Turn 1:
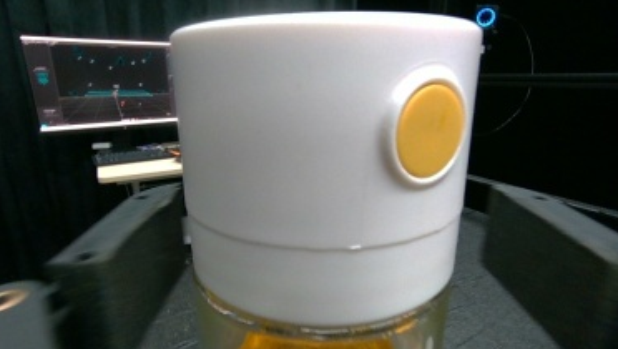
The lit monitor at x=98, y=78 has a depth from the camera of 4.5 feet.
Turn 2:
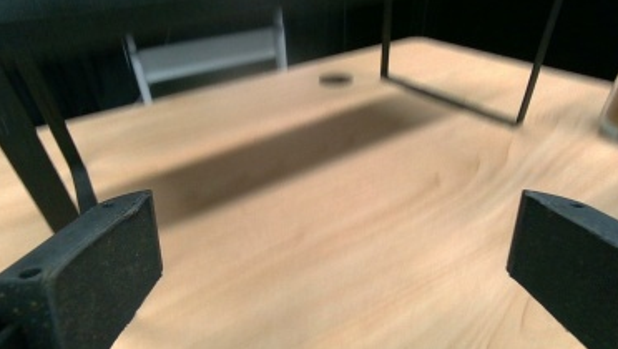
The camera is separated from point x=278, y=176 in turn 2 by 1.0 feet.
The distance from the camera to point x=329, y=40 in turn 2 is 6.2 feet.
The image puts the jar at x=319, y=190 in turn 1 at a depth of 0.2 feet.
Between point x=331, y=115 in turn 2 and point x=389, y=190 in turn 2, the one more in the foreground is point x=389, y=190 in turn 2.
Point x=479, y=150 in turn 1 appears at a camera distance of 4.2 feet.
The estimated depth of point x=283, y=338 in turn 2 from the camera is 0.6 feet.
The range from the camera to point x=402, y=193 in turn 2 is 0.9 feet.
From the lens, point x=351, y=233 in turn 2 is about 0.8 feet away.
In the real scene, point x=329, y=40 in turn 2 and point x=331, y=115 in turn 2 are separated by 5.3 feet, point to point.
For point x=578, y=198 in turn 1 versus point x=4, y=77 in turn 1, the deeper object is point x=4, y=77 in turn 1.
